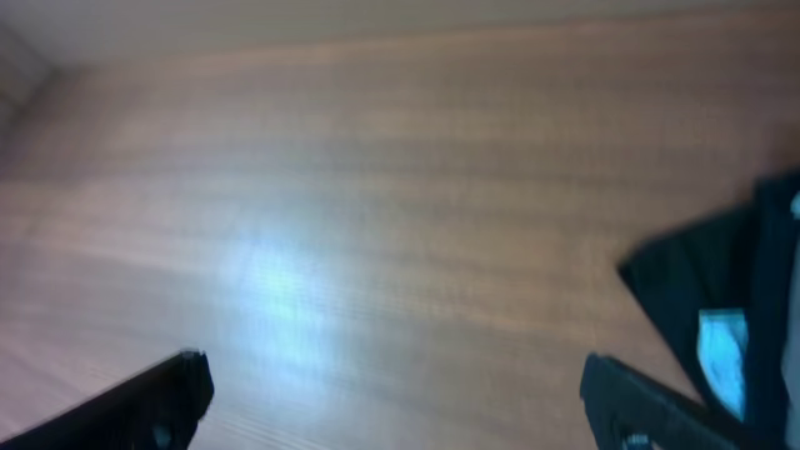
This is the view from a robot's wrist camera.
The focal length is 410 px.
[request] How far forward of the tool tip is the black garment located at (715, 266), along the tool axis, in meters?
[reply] 0.202 meters
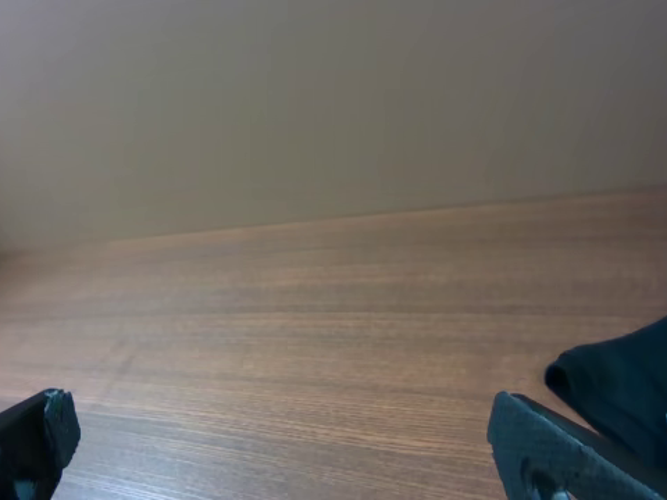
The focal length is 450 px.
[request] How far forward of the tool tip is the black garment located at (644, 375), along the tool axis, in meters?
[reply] 0.152 meters
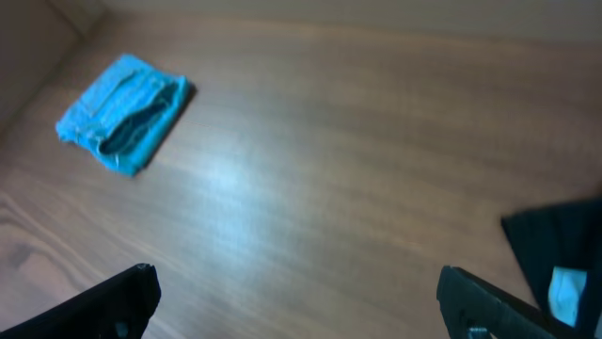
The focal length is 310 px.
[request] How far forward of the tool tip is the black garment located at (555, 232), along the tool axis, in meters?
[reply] 0.221 meters
